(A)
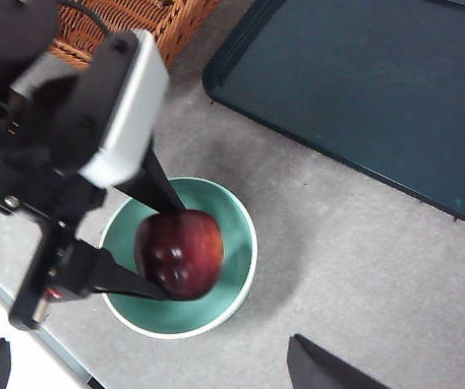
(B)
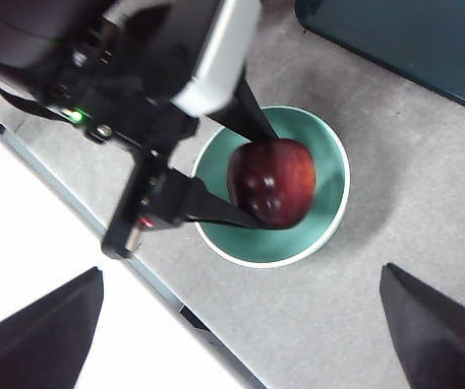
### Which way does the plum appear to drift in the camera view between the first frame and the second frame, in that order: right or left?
right

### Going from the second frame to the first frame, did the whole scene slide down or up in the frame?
down

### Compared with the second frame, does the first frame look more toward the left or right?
right

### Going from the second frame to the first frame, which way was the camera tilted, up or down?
up

